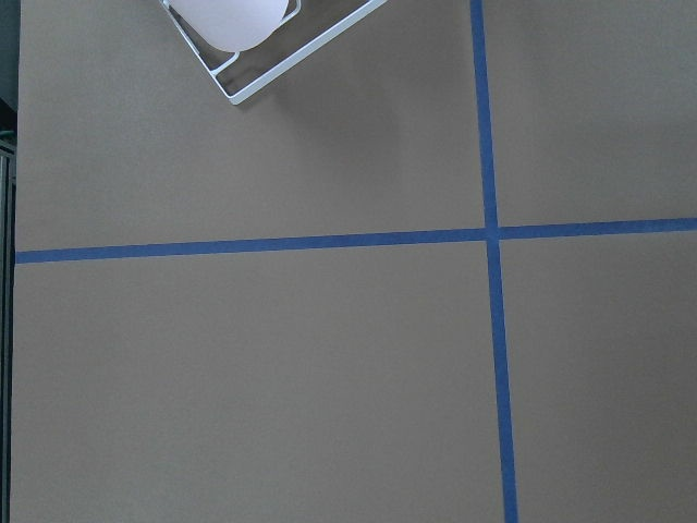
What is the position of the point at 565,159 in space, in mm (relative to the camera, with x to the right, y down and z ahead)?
(168, -82, 394)

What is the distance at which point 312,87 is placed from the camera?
413 mm

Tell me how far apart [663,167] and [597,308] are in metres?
0.121

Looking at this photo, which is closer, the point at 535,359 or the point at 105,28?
the point at 535,359

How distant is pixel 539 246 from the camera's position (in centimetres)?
38.9

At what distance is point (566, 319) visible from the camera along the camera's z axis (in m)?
0.383

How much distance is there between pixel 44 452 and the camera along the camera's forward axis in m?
0.402

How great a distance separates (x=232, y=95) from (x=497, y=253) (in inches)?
9.74

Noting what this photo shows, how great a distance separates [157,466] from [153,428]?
2.9 centimetres

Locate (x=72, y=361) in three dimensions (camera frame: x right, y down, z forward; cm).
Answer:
(-22.3, 7.8, 40.7)

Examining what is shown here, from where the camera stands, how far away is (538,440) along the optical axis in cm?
37.7

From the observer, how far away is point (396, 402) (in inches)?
15.21

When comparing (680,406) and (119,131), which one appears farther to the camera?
(119,131)

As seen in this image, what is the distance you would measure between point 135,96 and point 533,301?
1.189 feet

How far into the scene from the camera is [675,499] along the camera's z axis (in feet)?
1.201

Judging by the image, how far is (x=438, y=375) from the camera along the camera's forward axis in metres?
0.386

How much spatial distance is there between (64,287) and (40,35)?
0.220 m

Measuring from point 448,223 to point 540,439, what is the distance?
0.176 meters

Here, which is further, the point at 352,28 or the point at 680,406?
the point at 352,28

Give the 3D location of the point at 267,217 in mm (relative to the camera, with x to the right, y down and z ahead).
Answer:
(-66, -38, 406)

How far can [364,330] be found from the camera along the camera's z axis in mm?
393
